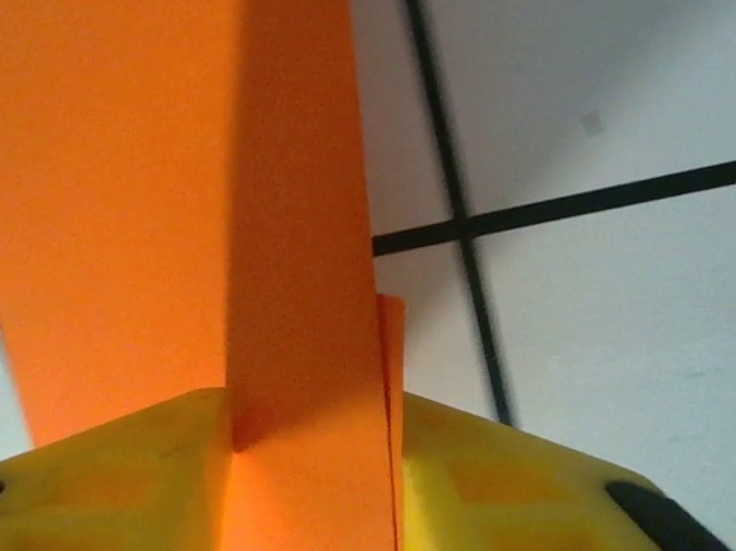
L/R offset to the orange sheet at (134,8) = 1 in left
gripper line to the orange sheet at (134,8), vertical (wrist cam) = 2 in up
